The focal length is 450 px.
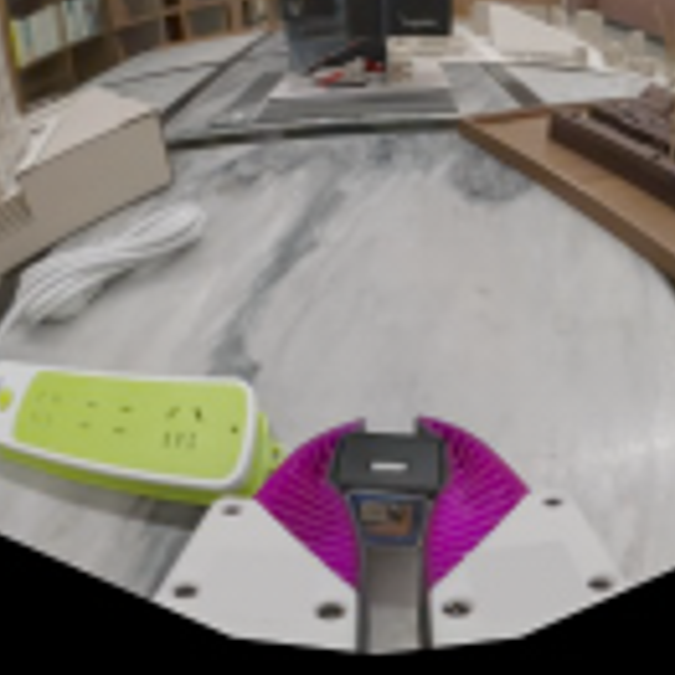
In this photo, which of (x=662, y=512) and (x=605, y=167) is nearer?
(x=662, y=512)

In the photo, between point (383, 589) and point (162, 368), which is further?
point (162, 368)

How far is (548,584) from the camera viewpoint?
0.229ft

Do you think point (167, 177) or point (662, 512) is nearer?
point (662, 512)

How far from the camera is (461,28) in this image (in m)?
1.099

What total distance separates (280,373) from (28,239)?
32.1cm

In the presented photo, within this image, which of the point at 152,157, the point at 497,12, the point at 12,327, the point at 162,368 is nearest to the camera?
the point at 162,368

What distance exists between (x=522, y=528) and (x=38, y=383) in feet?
0.847

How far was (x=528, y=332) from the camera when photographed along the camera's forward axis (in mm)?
259

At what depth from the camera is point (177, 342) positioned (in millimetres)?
287

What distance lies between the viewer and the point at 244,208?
1.317ft

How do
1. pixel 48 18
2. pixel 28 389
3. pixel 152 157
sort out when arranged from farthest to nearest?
pixel 48 18, pixel 152 157, pixel 28 389

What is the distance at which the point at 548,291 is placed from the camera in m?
0.282

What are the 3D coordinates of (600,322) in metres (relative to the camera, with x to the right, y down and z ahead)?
(0.167, -0.003, 0.255)

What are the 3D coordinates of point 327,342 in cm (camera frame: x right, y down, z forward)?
(-0.6, 0.3, 27.4)

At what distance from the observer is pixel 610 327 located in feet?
0.821

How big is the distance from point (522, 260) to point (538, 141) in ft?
0.746

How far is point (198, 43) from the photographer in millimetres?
1268

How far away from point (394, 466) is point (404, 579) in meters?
0.084

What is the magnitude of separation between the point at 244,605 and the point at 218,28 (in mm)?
3712

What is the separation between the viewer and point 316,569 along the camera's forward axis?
0.083 metres

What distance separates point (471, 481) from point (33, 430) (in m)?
0.223

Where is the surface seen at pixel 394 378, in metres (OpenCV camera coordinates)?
(0.031, 0.024, 0.250)
